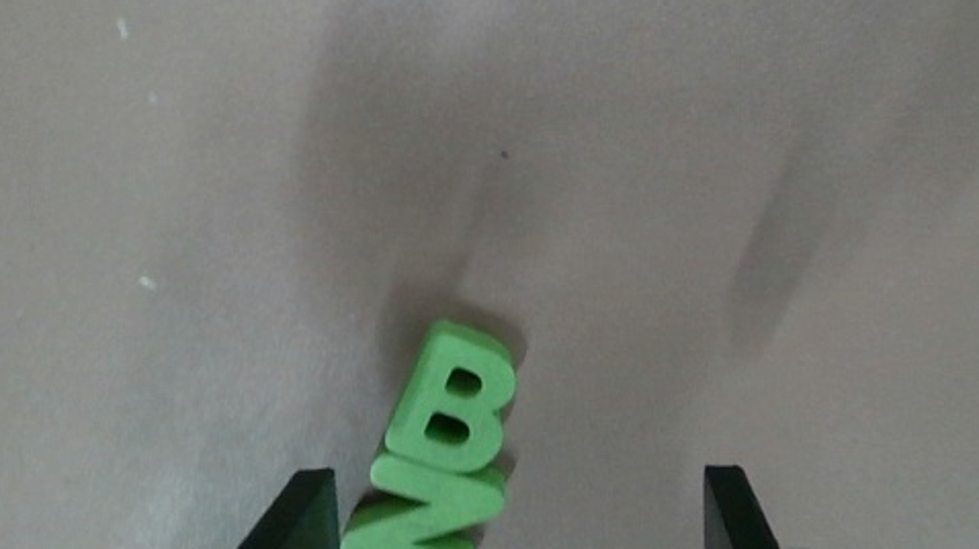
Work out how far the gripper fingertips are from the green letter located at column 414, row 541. It's 3.7 cm.
